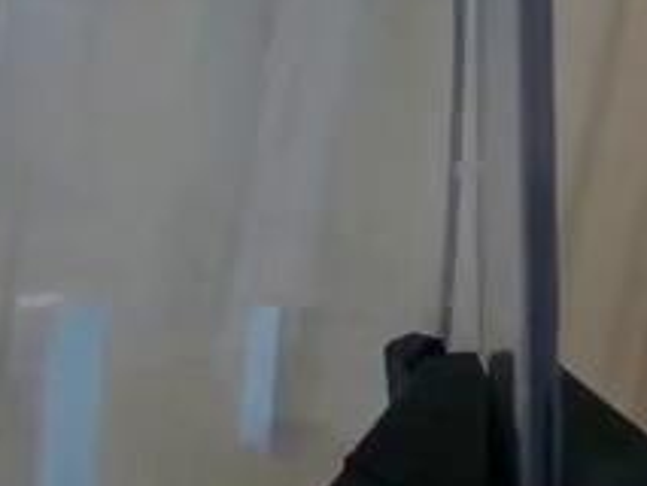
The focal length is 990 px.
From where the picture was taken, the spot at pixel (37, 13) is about 286 mm away.
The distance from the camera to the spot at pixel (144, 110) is 278 mm.
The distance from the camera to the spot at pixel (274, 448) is 267 mm.
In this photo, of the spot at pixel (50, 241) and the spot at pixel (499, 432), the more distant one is the spot at pixel (50, 241).
